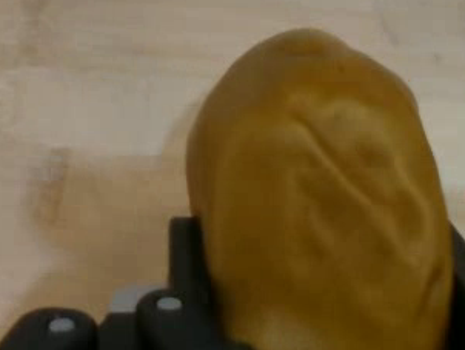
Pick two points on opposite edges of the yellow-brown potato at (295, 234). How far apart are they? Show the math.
Real span: about 4.0 cm
Opposite edges: (207, 257), (444, 198)
Span in pixels = sqrt((444 - 207)^2 + (257 - 198)^2) = 244 px
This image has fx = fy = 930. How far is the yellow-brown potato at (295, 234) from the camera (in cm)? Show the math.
Distance = focal length * real span / span in pixels = 930 * 4.0 / 244 = 15.2 cm
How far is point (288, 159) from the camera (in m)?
0.153
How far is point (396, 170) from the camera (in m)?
0.151
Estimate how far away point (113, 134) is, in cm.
28.4
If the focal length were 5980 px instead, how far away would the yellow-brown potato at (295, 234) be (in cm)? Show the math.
Distance = focal length * real span / span in pixels = 5980 * 4.0 / 244 = 98.0 cm
